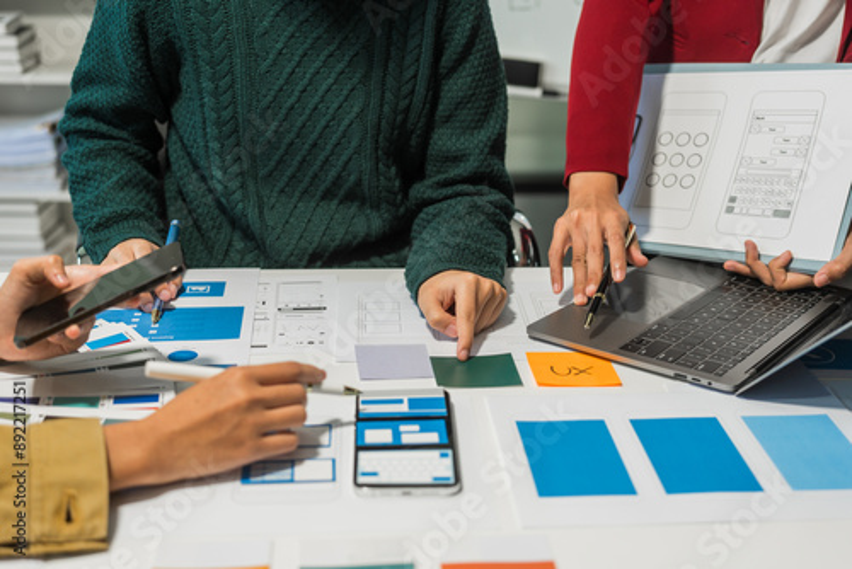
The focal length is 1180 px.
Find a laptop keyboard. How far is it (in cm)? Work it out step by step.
Pixel: (723, 326)
Edge pixels: (624, 350), (828, 293)
Size in the image = sqrt((828 - 624)**2 + (350 - 293)**2) = 212 px
True size ~ 20.9 cm
Distance from the camera = focal length * true size / size in the image = 1180 * 20.9 / 212 = 116.3 cm
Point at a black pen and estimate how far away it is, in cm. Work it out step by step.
Pixel: (605, 281)
Edge pixels: (585, 327), (633, 225)
Size in the image = sqrt((633 - 585)**2 + (327 - 225)**2) = 113 px
True size ~ 11.4 cm
Distance from the camera = focal length * true size / size in the image = 1180 * 11.4 / 113 = 119.0 cm
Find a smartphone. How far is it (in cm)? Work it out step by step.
Pixel: (99, 295)
Edge pixels: (16, 334), (183, 254)
Size in the image = sqrt((183 - 16)**2 + (334 - 254)**2) = 185 px
True size ~ 16.2 cm
Distance from the camera = focal length * true size / size in the image = 1180 * 16.2 / 185 = 103.3 cm
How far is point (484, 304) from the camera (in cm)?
118.2
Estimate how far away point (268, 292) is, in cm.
124.1
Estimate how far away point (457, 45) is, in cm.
130.3
